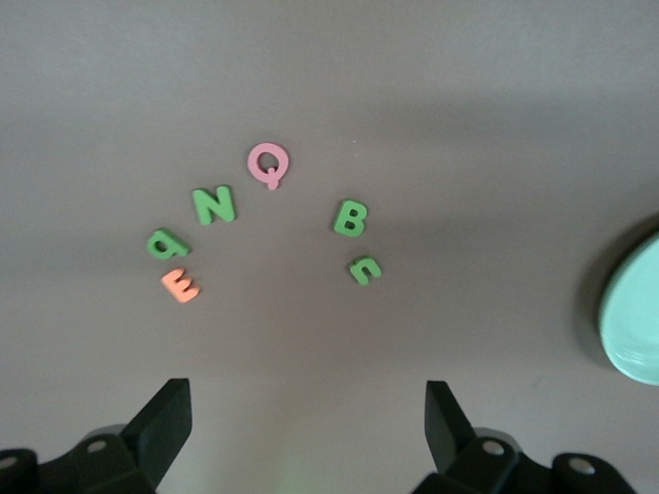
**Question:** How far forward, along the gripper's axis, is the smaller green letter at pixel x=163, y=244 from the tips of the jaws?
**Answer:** It's 20.2 centimetres.

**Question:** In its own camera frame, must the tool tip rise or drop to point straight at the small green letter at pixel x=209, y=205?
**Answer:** That's a move up.

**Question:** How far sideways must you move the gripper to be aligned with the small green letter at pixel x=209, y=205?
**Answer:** It comes to 9.6 centimetres left.

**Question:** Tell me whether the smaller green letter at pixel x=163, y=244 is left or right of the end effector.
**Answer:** Left, that's it.

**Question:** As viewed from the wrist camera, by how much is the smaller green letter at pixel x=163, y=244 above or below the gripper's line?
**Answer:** It's 5.1 centimetres up.

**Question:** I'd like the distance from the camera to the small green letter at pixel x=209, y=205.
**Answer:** I'd estimate 34.3 centimetres.

